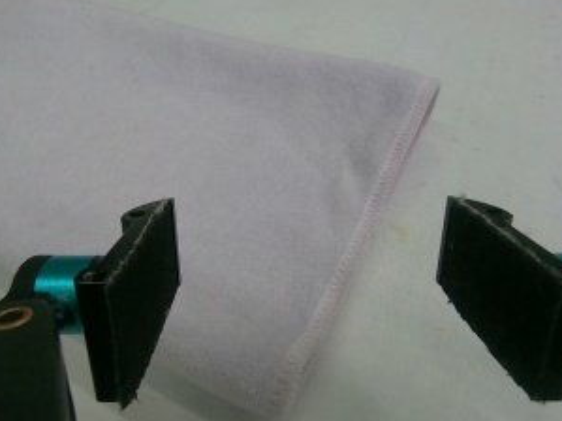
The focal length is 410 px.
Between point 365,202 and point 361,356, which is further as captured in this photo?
point 365,202

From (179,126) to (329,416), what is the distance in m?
0.170

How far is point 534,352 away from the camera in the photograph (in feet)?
0.236

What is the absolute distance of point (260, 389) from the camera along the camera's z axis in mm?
139

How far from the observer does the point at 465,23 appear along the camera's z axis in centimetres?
31.5

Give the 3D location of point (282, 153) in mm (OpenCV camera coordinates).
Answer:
(1, -30, 218)

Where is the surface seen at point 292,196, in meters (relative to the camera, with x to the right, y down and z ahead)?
(0.005, -0.007, 0.197)

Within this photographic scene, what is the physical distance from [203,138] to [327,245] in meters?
0.097

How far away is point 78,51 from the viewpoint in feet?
0.963

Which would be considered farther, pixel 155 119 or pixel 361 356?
pixel 155 119

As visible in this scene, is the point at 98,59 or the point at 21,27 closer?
the point at 98,59

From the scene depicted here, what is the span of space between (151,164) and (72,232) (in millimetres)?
53

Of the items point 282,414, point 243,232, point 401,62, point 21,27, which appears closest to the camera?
point 282,414

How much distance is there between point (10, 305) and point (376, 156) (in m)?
0.183

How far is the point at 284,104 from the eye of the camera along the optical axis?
0.809 ft

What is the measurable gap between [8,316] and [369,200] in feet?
0.520

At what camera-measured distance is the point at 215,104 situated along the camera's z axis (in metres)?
0.247

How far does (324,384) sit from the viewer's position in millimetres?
140

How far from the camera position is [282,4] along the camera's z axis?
1.118ft

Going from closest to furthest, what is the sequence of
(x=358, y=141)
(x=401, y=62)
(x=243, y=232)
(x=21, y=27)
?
(x=243, y=232) < (x=358, y=141) < (x=401, y=62) < (x=21, y=27)

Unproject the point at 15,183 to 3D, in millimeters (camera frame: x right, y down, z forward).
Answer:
(-136, -14, 204)

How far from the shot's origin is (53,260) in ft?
0.266

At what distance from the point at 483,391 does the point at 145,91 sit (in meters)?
0.239
